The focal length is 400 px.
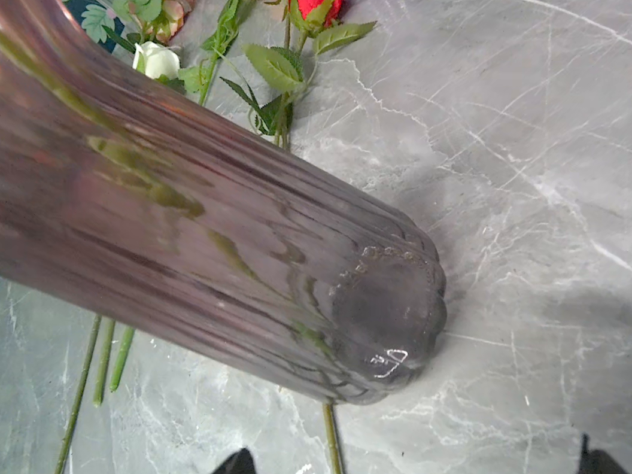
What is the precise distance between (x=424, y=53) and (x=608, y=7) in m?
0.128

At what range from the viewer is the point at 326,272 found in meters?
0.164

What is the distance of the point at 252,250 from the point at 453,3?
26.7 cm

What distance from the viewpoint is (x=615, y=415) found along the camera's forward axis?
0.145m

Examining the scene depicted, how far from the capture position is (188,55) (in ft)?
1.953

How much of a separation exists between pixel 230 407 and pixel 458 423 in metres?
0.168

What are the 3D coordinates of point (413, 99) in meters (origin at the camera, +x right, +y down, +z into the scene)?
(0.074, -0.096, 0.291)

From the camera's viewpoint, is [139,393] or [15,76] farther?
[139,393]

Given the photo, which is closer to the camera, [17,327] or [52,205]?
[52,205]

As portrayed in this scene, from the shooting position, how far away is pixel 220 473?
9.3 centimetres

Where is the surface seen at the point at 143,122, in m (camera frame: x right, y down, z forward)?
(-0.043, -0.028, 0.122)

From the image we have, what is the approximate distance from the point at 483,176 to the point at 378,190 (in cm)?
7.7

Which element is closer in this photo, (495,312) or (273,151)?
(273,151)

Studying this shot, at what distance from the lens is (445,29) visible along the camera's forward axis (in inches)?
11.63

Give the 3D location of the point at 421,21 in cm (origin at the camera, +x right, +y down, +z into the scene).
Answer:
(8.7, -16.4, 31.7)

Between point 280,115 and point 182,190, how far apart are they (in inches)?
10.21

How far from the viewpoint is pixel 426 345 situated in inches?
7.85

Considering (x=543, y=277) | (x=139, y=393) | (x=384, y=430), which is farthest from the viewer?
(x=139, y=393)

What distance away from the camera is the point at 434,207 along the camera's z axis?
9.59 inches

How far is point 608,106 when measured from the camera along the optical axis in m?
0.191

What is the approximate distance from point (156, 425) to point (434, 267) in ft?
0.843

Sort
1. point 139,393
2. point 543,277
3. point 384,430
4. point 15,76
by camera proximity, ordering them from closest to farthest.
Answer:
point 15,76, point 543,277, point 384,430, point 139,393

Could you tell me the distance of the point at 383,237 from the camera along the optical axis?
7.20 inches
